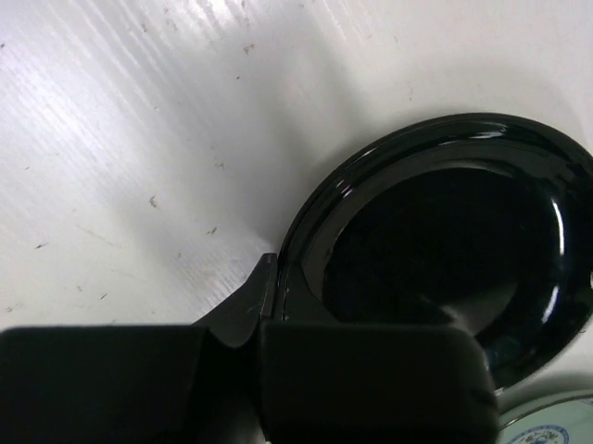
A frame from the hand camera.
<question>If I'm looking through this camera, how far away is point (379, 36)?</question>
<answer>Approx. 13.1 cm</answer>
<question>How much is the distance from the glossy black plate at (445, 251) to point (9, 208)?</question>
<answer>Approx. 18.5 cm</answer>
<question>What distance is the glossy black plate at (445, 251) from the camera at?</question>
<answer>Approx. 17.4 cm</answer>
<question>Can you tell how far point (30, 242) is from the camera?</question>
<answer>Approx. 14.3 cm</answer>
